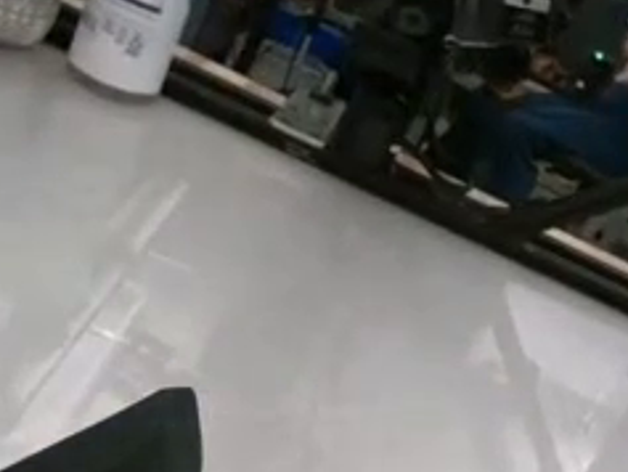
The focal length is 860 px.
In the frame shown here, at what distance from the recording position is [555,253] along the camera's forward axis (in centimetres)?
78.3

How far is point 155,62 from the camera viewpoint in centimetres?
69.7

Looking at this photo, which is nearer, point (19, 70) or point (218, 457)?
point (218, 457)

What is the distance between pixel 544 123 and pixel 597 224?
4.681 feet

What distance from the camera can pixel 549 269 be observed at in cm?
77.9

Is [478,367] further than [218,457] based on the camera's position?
Yes

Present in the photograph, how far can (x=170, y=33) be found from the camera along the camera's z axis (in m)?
0.692

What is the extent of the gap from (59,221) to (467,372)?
263 mm

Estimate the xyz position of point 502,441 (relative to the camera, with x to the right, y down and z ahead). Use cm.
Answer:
(10.9, 11.8, 48.1)

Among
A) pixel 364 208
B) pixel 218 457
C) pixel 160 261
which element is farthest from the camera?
pixel 364 208

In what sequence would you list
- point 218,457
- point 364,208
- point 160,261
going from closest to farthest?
point 218,457 < point 160,261 < point 364,208

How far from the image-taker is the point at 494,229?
77.4 centimetres

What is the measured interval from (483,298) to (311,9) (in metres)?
0.259

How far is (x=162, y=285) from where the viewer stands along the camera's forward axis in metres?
0.485

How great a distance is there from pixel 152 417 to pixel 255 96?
704mm

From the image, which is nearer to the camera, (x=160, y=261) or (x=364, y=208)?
(x=160, y=261)

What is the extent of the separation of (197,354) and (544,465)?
20.7 cm

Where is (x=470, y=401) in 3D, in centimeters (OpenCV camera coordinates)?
(9.5, 10.1, 51.0)

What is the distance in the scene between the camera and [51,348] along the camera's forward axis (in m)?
0.392

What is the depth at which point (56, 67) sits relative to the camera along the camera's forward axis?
731 millimetres

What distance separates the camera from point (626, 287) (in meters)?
0.798

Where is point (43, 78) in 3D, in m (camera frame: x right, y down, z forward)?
(-0.205, -0.120, 0.694)

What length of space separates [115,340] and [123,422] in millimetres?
332
